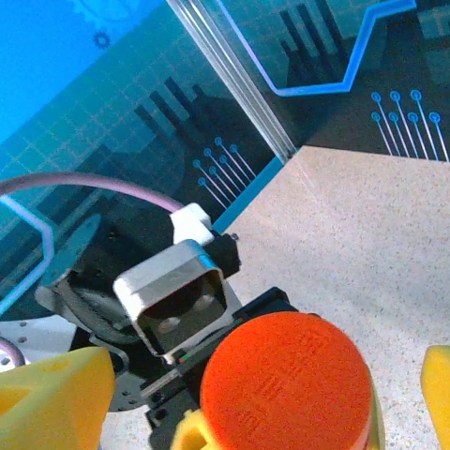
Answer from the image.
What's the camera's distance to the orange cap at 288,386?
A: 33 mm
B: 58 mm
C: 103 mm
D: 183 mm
C
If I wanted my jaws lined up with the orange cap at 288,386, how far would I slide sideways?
Right 6 mm.
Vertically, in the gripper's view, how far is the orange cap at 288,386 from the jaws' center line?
Down 13 mm.
